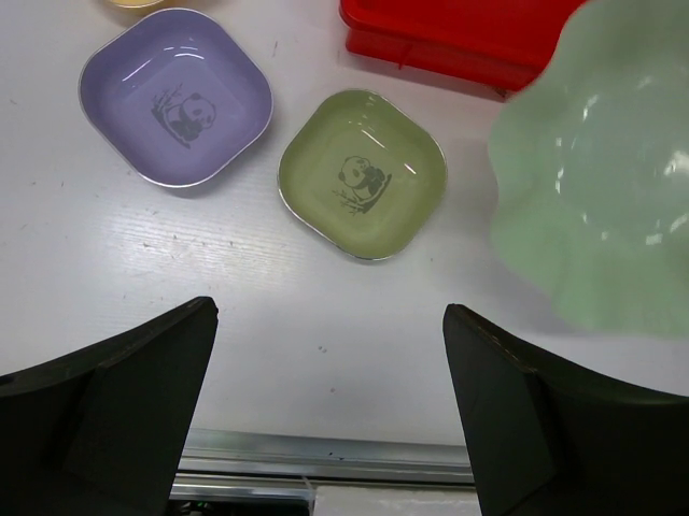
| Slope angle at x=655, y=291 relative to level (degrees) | 37° |
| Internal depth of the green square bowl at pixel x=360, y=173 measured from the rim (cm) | 2 centimetres |
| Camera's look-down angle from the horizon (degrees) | 79° |
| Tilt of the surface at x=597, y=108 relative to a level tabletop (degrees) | 39° |
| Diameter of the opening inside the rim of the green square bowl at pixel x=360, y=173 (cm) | 15 centimetres |
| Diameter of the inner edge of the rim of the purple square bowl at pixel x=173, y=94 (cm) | 14 centimetres |
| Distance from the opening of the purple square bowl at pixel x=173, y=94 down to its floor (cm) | 3 centimetres |
